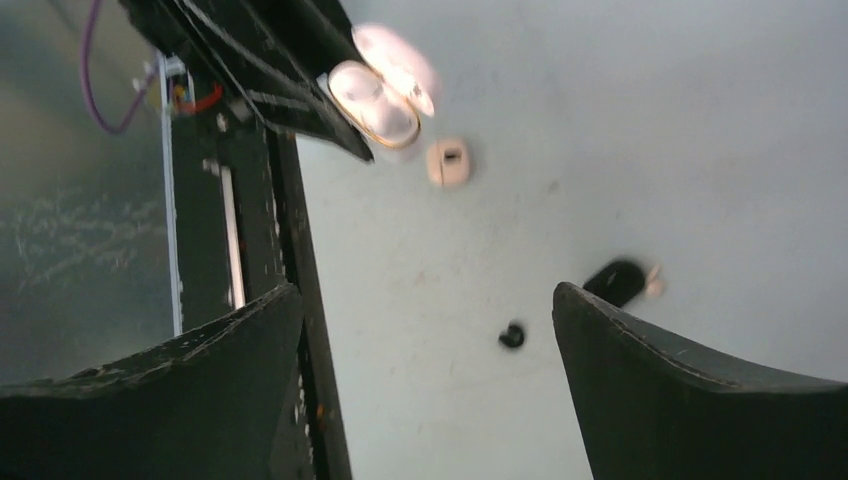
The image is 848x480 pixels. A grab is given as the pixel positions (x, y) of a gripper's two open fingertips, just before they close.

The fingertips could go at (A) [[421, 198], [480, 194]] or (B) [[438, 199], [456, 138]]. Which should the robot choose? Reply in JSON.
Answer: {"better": "B", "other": "slips"}

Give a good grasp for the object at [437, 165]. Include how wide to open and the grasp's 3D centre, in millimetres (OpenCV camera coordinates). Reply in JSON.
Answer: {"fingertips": [[419, 170], [477, 165]], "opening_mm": 63, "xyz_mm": [23, -79, 470]}

